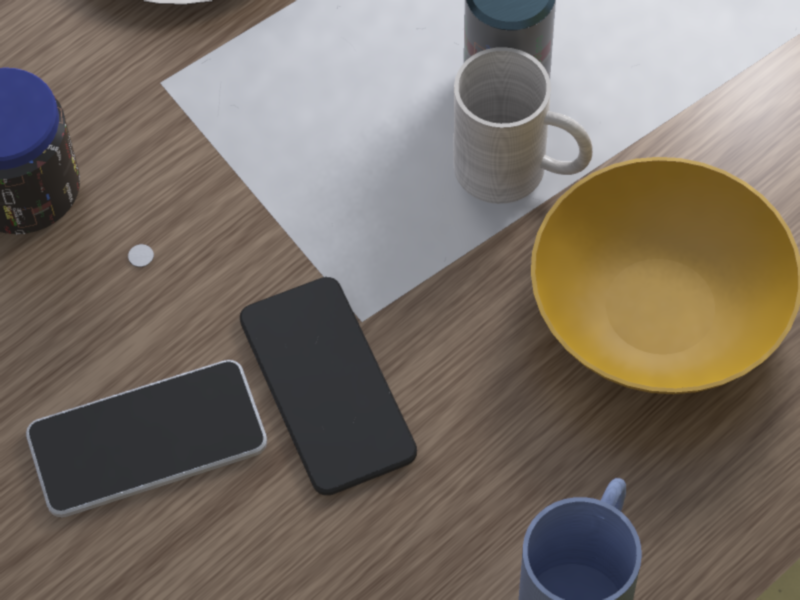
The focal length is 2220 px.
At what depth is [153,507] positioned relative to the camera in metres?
1.535

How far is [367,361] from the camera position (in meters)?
1.578

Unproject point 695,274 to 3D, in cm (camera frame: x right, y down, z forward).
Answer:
(21.5, -1.9, 161.4)

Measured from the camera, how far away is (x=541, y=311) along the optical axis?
1.543 metres

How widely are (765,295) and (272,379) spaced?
1.168 feet

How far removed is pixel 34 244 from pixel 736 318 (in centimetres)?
51.6

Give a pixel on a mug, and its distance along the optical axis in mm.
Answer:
(510,148), 1585 mm

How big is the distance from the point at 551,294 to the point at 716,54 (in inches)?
10.52

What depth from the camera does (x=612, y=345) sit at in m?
1.585

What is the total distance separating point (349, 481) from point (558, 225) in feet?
0.786

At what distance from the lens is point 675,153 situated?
1669 mm

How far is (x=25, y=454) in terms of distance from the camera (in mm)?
1557

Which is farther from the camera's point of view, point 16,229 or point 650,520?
point 16,229

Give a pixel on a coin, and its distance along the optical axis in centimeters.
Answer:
(140, 256), 163.1 centimeters

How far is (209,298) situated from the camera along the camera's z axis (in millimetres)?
1615

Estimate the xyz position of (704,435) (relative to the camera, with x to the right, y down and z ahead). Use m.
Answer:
(0.213, 0.095, 1.555)

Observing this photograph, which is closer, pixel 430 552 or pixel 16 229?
pixel 430 552

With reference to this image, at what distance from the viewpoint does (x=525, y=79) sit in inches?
63.53
